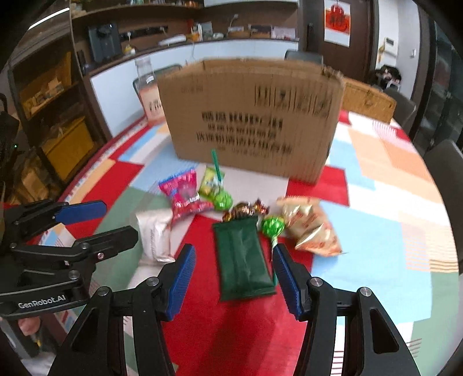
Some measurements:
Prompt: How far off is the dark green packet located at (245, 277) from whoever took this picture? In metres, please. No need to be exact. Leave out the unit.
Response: 0.16

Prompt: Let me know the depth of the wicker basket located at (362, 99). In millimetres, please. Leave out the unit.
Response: 382

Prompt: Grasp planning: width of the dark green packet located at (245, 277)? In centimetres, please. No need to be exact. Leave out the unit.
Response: 5

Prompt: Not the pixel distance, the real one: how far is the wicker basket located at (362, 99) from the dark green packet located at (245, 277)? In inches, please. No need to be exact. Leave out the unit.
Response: 23

